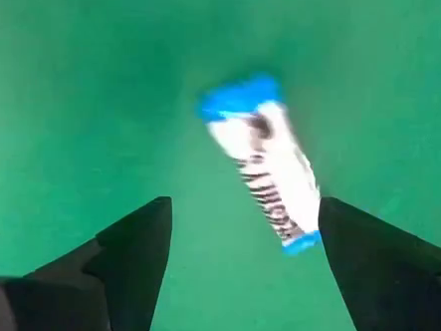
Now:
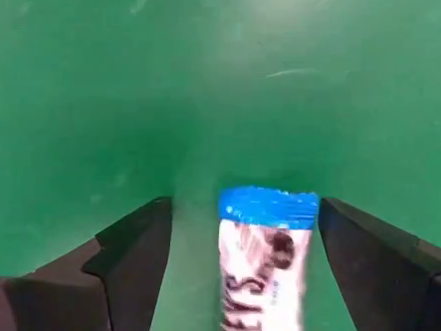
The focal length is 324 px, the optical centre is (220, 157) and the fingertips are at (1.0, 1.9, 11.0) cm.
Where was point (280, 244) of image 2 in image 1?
[260, 124]
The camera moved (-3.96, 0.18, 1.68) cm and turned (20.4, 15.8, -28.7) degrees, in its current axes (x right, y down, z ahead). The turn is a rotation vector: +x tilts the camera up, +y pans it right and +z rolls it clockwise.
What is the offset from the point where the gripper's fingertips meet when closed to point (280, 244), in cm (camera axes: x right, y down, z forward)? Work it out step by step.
Same point in image 1: (260, 124)
Lens distortion: small
Without the rotation = (260, 124) rotated by (-20.4, -15.8, 28.7) degrees = (155, 239)
Shift in x = 155 − 280 = -125 px
Pixels from centre = 155 − 220 = -65 px
Depth = (focal length × move right − pixels from centre × move ahead) / shift = (324 × (-3.96) − (-65) × 1.68) / (-125) = (-1283.04 − (-109.2)) / (-125) = -1173.84 / (-125) = 9.4 cm
Right of the camera = (x − centre x) × depth / focal length = (280 − 220) × 9.4 / 324 = 1.7 cm
Down from the camera = (y − centre y) × depth / focal length = (244 − 157) × 9.4 / 324 = 2.5 cm
Offset = (right, down, depth) − fingertips = (1.7, 2.5, 9.4) − (1.0, 1.9, 11.0) = (0.7, 0.6, -1.6) cm
Between the fingers? yes
